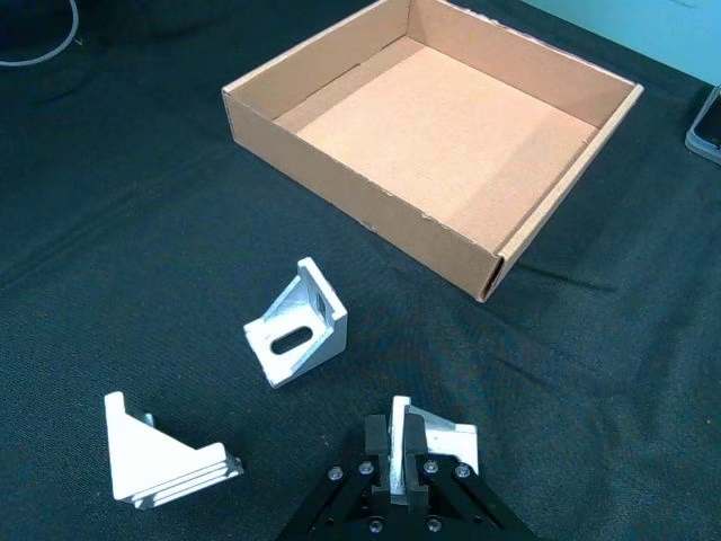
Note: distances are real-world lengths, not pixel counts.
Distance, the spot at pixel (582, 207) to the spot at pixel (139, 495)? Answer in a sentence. The Euclidean distance from the spot at pixel (582, 207) to the spot at pixel (139, 495) measures 28.9 centimetres.
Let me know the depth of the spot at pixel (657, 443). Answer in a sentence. In camera coordinates, the spot at pixel (657, 443) has a depth of 20.8 centimetres.
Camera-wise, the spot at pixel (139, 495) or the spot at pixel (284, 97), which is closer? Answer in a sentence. Of the spot at pixel (139, 495) and the spot at pixel (284, 97), the one in front from the camera's view is the spot at pixel (139, 495).
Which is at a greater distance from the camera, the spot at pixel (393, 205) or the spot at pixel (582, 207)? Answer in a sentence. Of the spot at pixel (393, 205) and the spot at pixel (582, 207), the one farther from the camera is the spot at pixel (582, 207).
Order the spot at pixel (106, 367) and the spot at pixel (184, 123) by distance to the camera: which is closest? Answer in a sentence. Of the two, the spot at pixel (106, 367) and the spot at pixel (184, 123), the one nearest the camera is the spot at pixel (106, 367).
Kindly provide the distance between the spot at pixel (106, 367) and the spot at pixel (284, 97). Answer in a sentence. As the crow flies, the spot at pixel (106, 367) to the spot at pixel (284, 97) is 20.9 centimetres.
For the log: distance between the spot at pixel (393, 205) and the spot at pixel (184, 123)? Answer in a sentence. The spot at pixel (184, 123) lies at a distance from the spot at pixel (393, 205) of about 17.7 centimetres.
